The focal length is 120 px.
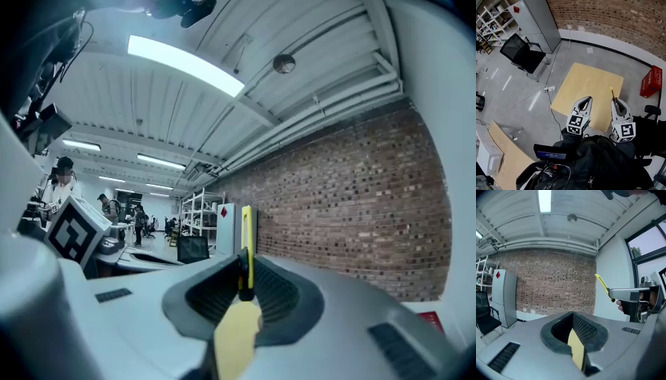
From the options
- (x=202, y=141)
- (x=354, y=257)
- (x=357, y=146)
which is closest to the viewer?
(x=354, y=257)

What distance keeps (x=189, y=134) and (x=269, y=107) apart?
1.534m

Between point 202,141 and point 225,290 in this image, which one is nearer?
point 225,290

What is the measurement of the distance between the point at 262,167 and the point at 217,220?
4.089 ft

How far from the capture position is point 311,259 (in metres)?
1.236

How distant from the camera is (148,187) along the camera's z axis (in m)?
4.465

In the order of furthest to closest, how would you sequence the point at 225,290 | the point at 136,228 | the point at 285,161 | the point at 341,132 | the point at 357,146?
the point at 136,228 > the point at 285,161 > the point at 341,132 > the point at 357,146 > the point at 225,290

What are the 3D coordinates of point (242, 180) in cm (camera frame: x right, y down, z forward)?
(8.0, -19.8, 271.2)

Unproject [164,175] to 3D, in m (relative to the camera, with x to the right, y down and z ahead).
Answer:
(-2.534, -0.505, 3.918)

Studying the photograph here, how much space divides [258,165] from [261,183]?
0.380 m

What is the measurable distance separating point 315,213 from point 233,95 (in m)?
1.626

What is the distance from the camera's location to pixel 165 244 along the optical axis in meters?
4.274

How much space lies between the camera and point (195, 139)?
237.7 cm

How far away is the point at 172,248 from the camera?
3.892 m

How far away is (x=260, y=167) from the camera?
228.8 centimetres

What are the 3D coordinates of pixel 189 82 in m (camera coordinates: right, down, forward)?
(-0.566, -1.227, 1.113)

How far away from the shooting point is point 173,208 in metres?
5.155

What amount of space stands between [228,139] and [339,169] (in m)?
2.005

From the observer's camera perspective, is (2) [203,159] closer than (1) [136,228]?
Yes

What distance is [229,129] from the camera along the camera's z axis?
2108 millimetres

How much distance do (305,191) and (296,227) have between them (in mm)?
511

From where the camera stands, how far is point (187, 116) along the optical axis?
1.765m

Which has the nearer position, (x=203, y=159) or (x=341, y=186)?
(x=341, y=186)
